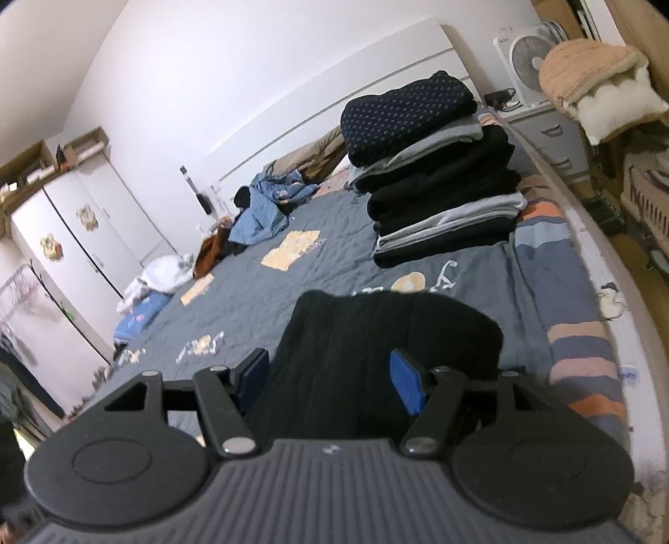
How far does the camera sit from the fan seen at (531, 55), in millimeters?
approximately 805 mm

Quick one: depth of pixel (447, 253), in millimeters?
approximately 484 mm

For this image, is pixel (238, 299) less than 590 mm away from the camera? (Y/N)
N

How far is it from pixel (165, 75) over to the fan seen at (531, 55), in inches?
approximately 88.0 in

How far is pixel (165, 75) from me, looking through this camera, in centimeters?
approximately 163.2 cm

